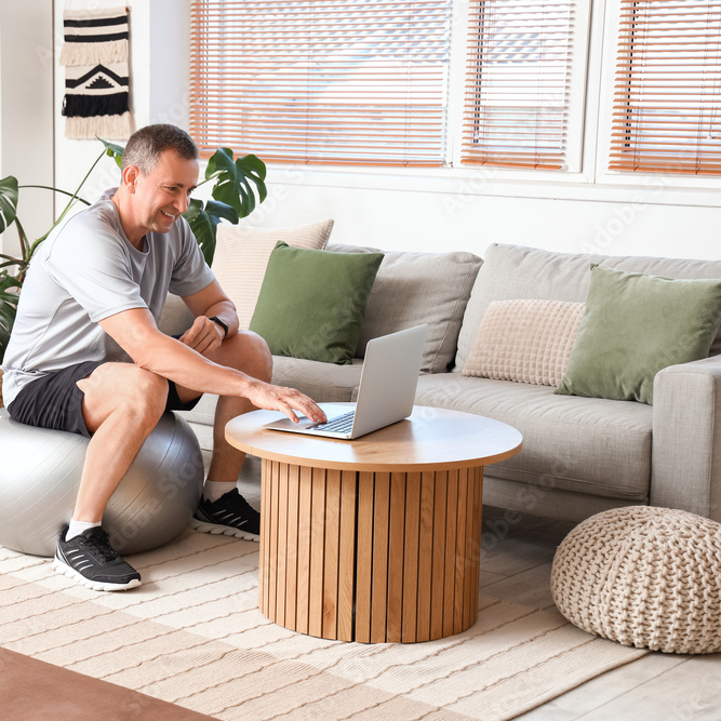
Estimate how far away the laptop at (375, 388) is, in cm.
271.3
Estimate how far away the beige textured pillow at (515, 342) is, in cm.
358.6
